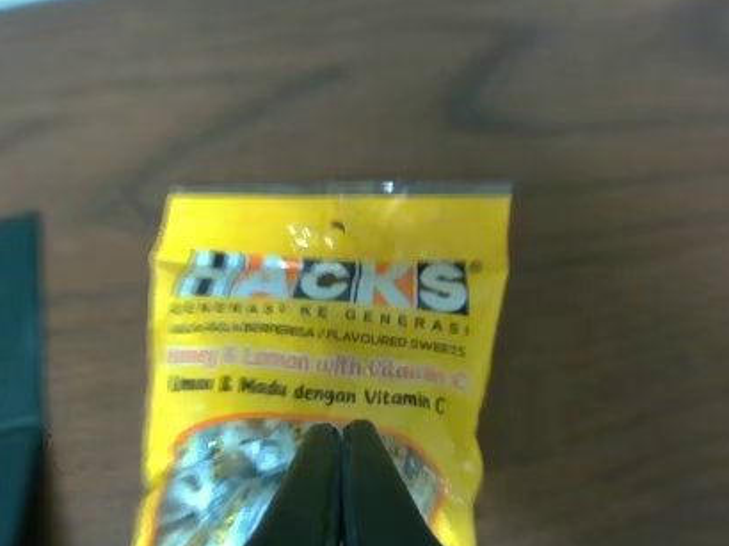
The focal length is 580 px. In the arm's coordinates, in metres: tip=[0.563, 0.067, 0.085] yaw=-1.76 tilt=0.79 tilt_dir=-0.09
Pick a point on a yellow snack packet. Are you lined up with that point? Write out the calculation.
Yellow snack packet: pixel (328, 287)
Spot straight below the gripper: (360, 469)
Error right in the image ~ -0.008 m
Error up in the image ~ 0.050 m
Image right, in the arm's axes = (cos(yaw), sin(yaw)) = (cos(-1.76), sin(-1.76)) = (-0.188, -0.982)
Image up, in the arm's axes = (-sin(yaw), cos(yaw)) = (0.982, -0.188)
Move = error right * image right + error up * image up = -0.008 * (-0.188, -0.982) + 0.050 * (0.982, -0.188) = (0.051, -0.002) m
Target = tip + move = (0.563, 0.067) + (0.051, -0.002) = (0.614, 0.065) m
Length of the move = sqrt(0.051**2 + (-0.002)**2) = 0.051 m
Lined up (within 0.02 m)? 0.051 >= 0.02, so no
